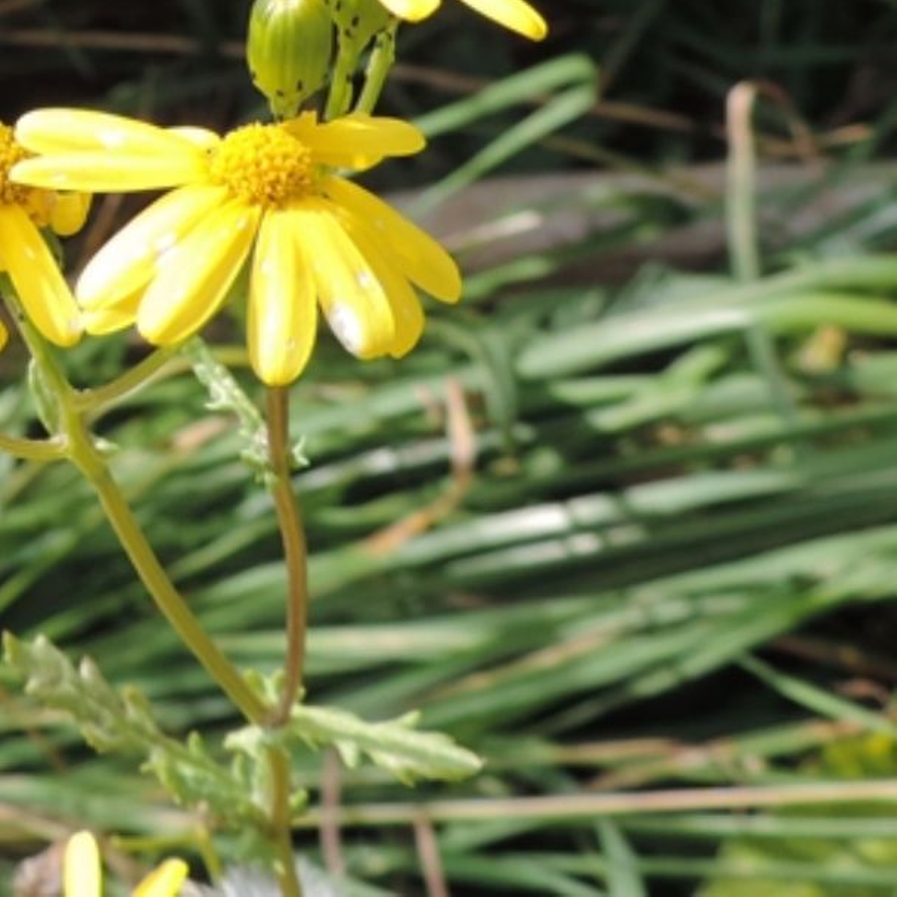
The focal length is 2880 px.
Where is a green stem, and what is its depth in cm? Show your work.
Location: (291, 555)
Edge pixels: (279, 388), (285, 723)
Size in pixels = sqrt((285 - 279)^2 + (723 - 388)^2) = 335 px
Actual size: about 2.3 cm
Distance = focal length * actual size / size in pixels = 2880 * 2.3 / 335 = 19.8 cm
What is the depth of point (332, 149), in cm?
18.6
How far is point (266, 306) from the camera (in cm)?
18.0
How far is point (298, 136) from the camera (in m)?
0.19
